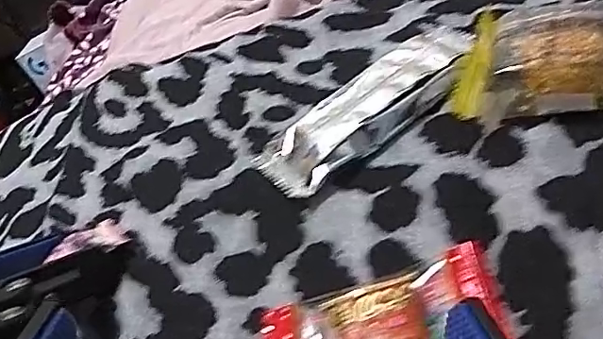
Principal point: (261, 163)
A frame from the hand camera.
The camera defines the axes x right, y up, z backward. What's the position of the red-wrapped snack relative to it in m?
(0.030, -0.049, -0.152)
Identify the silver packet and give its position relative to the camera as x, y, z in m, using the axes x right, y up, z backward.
(0.055, 0.027, -0.214)
